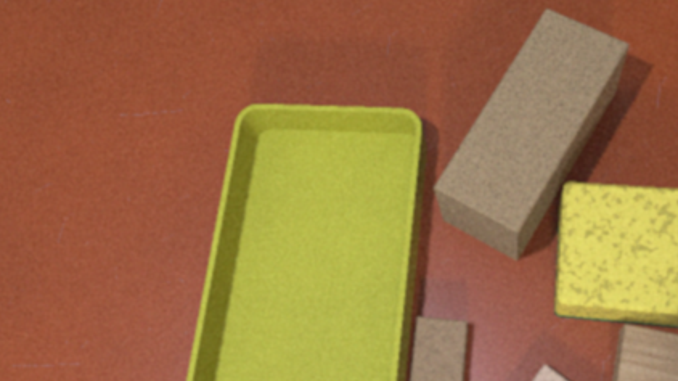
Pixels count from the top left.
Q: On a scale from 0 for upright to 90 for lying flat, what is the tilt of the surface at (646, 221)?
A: 90°
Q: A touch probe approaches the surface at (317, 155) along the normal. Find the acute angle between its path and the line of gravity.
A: 0°
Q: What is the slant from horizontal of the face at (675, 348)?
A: 0°
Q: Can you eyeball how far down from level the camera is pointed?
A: 67°
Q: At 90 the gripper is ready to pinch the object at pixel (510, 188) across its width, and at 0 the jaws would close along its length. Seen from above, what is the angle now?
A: 59°
